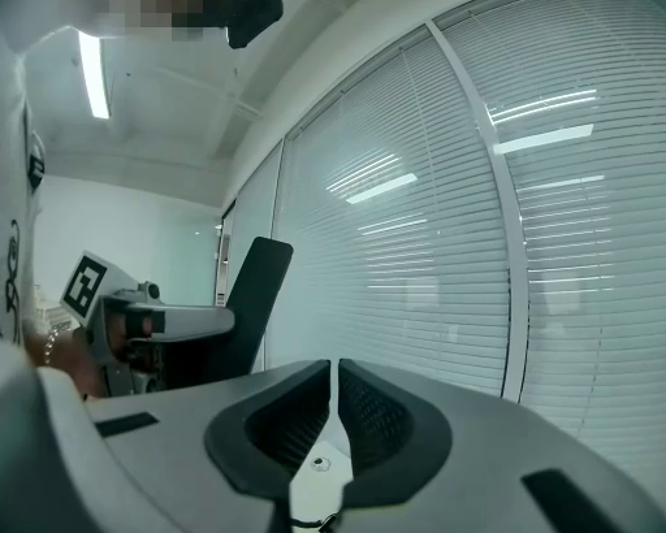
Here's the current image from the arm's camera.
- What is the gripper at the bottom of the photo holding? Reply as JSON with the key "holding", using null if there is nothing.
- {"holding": null}
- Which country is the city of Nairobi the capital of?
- Nairobi is the capital of Kenya.
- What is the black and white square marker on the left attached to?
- Another gripper-like device
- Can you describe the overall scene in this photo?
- This is a wide-angle indoor view from a grey gripper with black jaws, in a room with white walls and a bright ceiling light. Large glass panels with horizontal blinds fill the right side and reflect the lights. On the left, part of a person is visible beside another grey and black device with a square marker.
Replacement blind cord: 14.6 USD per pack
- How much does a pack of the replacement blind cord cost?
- A pack of the replacement blind cord costs 14.6 USD.
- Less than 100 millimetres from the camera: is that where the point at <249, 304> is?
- no
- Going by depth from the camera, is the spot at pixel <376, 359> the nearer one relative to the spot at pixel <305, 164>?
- yes
